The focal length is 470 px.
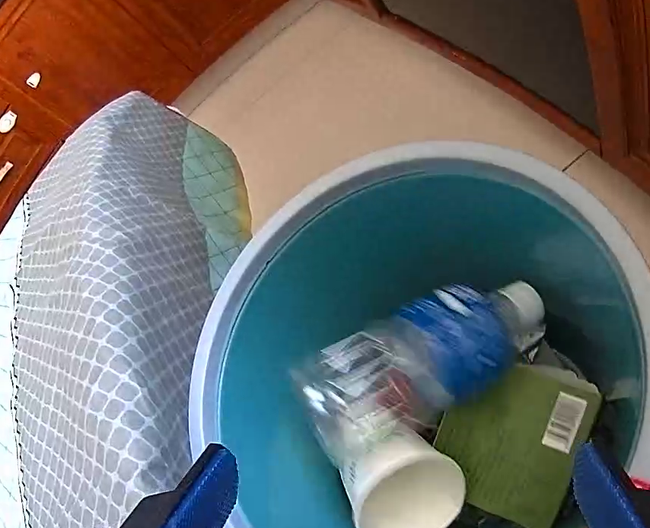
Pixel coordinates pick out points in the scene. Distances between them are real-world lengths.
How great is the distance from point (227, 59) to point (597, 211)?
4.521 feet

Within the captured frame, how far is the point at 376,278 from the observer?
0.30 metres

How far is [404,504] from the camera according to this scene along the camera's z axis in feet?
0.79

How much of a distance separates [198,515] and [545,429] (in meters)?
0.23

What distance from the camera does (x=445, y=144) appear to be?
0.727 feet

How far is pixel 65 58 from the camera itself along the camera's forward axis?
110.0 cm

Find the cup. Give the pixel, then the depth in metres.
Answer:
[404,500], 0.242 metres

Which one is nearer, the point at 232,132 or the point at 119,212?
the point at 119,212

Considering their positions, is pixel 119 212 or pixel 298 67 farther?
pixel 298 67

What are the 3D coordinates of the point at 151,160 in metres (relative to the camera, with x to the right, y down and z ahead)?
(-0.173, -0.103, 0.433)

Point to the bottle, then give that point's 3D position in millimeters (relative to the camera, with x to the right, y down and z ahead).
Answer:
(451, 351), at (71, 48, 252)

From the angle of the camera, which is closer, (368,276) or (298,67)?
(368,276)

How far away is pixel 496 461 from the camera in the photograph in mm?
253

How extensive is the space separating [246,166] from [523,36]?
2.379ft

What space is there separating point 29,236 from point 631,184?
29.48 inches

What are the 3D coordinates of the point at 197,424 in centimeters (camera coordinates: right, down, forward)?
(-7.0, 8.2, 23.2)

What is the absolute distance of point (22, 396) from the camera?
0.893 feet

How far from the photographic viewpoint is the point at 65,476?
206mm

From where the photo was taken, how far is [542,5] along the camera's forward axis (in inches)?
16.34
